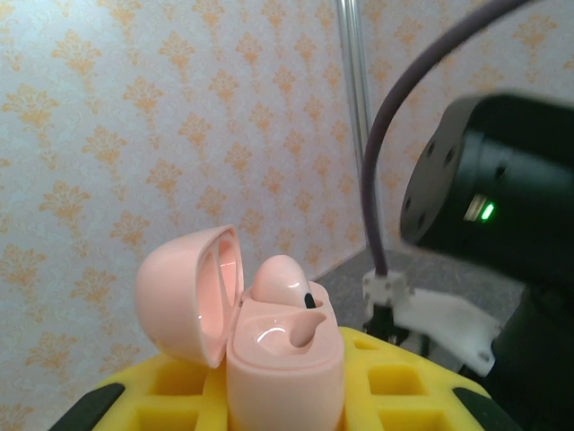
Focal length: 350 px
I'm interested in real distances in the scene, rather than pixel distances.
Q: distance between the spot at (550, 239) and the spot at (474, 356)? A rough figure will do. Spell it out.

eighty-three millimetres

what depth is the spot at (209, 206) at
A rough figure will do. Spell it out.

six hundred eleven millimetres

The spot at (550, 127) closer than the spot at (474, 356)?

yes

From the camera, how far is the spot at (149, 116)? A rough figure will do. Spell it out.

five hundred thirty millimetres

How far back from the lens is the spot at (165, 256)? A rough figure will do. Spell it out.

sixty-two millimetres

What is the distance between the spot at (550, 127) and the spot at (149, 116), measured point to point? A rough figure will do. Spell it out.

five hundred nineteen millimetres

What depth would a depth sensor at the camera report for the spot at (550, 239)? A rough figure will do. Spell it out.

one hundred twenty-one millimetres

